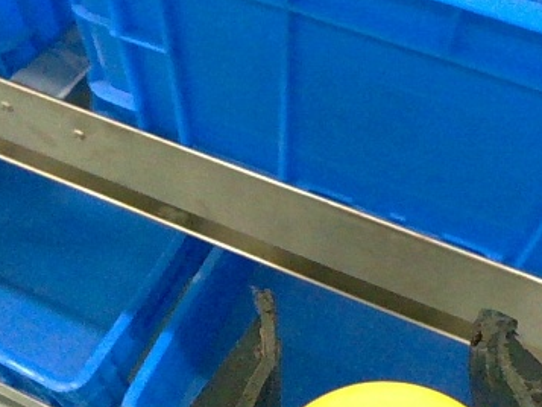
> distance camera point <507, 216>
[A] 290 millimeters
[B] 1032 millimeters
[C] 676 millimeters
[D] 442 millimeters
[A] 290 millimeters
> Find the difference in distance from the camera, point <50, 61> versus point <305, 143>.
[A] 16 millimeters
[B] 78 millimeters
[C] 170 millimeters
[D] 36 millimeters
[B] 78 millimeters
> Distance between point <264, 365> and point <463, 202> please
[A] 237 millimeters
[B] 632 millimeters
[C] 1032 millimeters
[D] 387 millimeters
[A] 237 millimeters
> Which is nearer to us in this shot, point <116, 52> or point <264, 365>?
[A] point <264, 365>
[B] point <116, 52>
[A] point <264, 365>
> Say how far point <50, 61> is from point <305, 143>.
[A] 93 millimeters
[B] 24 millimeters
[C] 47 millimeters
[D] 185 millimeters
[D] 185 millimeters
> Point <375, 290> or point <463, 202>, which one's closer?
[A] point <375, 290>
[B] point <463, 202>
[B] point <463, 202>
